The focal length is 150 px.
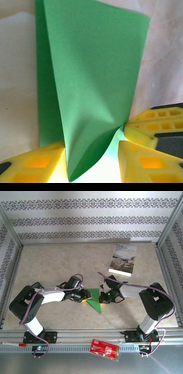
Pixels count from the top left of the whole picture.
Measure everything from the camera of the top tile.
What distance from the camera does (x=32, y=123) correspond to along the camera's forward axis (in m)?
0.086

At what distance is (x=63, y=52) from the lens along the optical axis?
0.084 meters

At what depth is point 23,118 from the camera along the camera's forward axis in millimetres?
81

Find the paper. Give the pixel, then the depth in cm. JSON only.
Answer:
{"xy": [96, 68], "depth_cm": 10.5}

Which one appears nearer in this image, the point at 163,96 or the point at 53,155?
the point at 53,155

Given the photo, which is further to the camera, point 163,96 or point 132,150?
point 163,96

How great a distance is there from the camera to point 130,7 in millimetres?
109

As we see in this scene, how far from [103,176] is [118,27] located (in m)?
0.150

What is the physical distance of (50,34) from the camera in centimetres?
7.6

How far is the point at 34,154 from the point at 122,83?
0.089 meters

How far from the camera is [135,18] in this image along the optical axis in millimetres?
117

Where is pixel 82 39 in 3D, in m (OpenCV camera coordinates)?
(-0.005, -0.032, 0.090)

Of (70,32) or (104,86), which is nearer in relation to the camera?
(70,32)

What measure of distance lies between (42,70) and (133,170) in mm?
65

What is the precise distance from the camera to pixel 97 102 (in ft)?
0.383

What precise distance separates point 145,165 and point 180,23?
17.1cm

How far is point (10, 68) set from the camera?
6.9 centimetres

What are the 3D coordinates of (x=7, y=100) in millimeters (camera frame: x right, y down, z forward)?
(-41, 4, 73)
